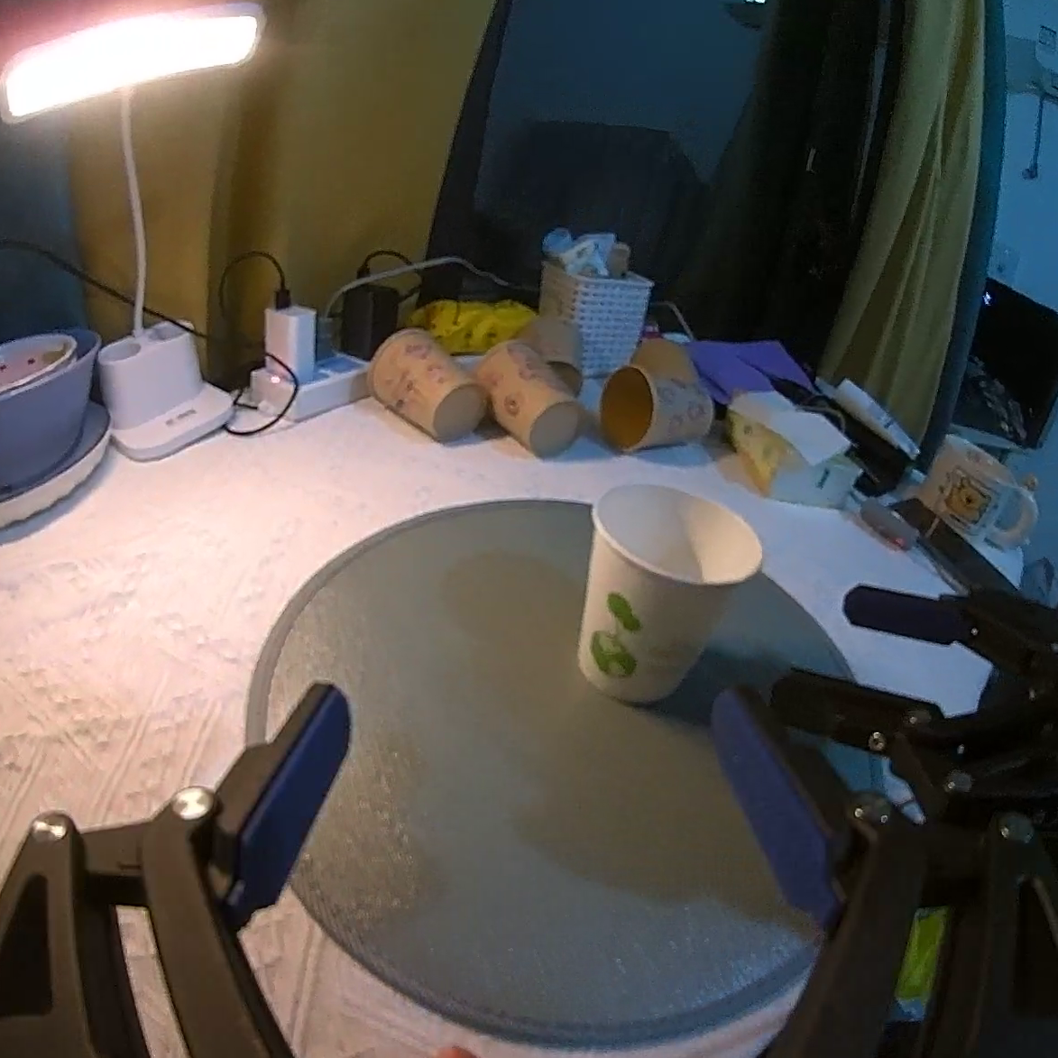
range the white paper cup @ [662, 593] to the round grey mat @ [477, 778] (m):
0.101
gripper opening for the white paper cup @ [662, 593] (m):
0.057
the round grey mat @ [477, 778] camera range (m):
0.202
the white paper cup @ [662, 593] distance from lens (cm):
19.6
